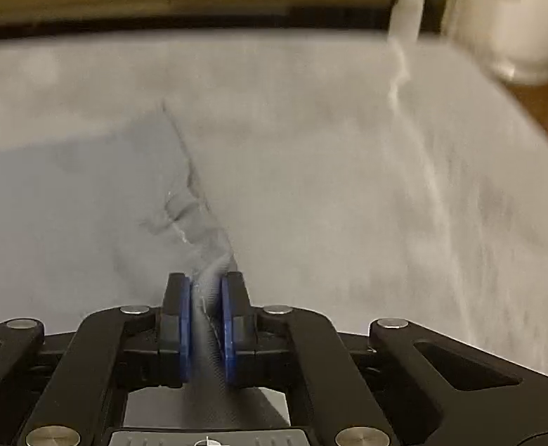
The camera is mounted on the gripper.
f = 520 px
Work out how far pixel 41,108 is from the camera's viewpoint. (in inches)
11.9 in
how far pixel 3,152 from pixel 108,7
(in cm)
105.3 cm
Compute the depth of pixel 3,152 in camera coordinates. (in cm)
26.6 cm
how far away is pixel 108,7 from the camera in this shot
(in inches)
45.9 in
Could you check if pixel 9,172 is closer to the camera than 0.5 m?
yes
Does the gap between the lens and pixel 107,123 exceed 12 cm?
yes
